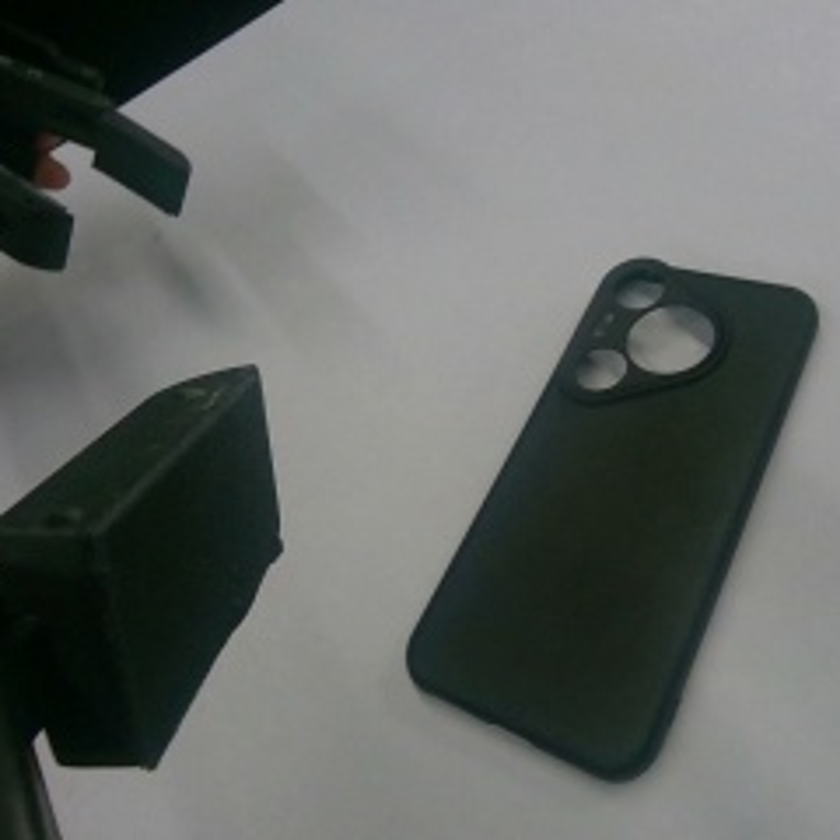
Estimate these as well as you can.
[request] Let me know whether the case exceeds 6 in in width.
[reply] no
